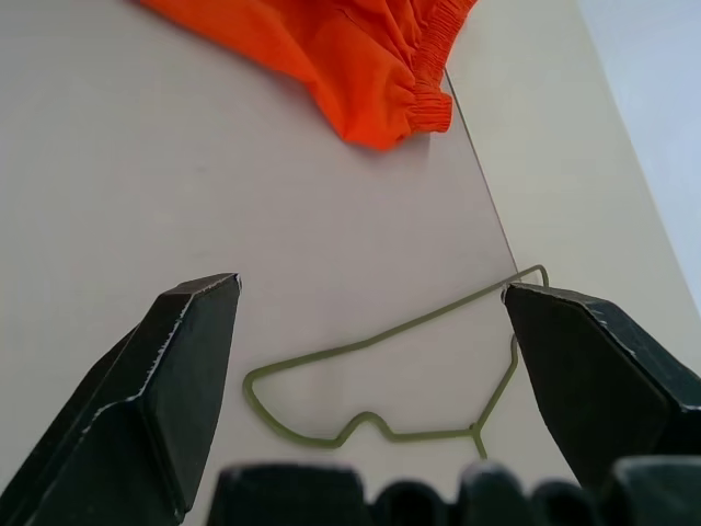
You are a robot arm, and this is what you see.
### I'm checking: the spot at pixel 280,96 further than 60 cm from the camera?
No.

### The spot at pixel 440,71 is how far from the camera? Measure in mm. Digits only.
322

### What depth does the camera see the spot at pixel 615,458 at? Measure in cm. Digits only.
6.6

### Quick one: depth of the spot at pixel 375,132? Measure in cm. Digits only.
27.6

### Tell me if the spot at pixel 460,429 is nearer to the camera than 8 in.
No.

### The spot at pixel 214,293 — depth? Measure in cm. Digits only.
8.4

